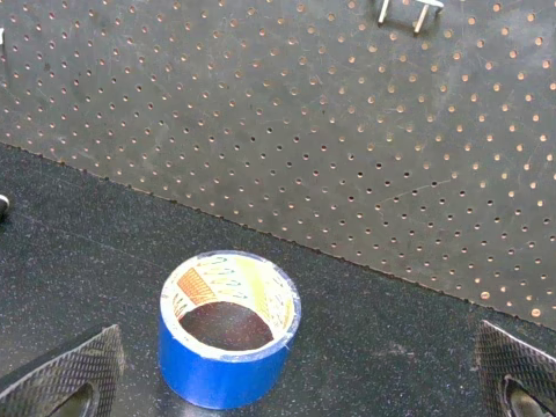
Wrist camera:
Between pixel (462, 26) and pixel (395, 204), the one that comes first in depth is pixel (462, 26).
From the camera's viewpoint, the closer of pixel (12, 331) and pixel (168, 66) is pixel (12, 331).
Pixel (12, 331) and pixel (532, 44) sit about 407 mm from each other.
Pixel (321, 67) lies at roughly 311 mm from the camera.
